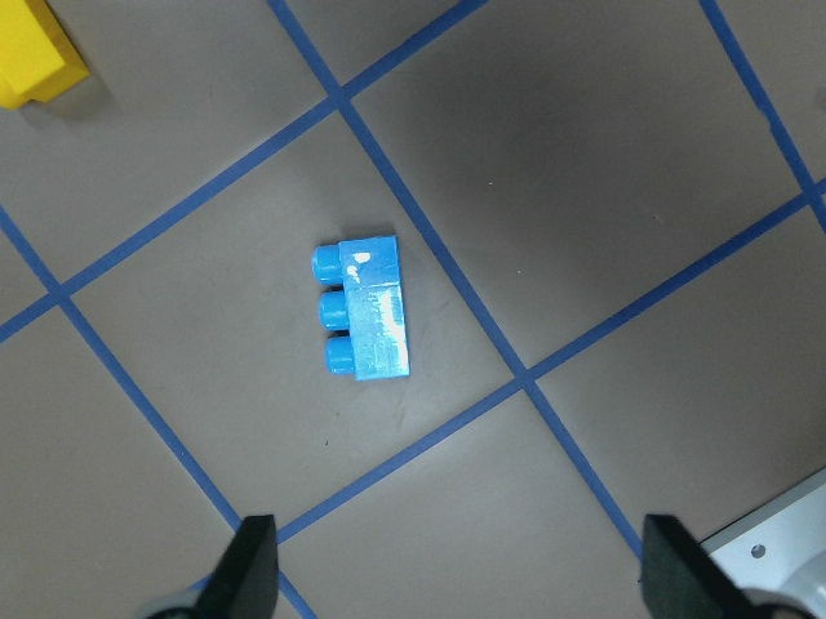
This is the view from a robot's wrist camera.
* **width across the blue block at pixel column 368, row 310 (centimetres):** 5.6
* **Distance (the blue block at pixel column 368, row 310, the yellow block at pixel column 41, row 65) (centimetres):** 25.2
* **the blue block at pixel column 368, row 310 end-to-end length (centimetres):** 9.3
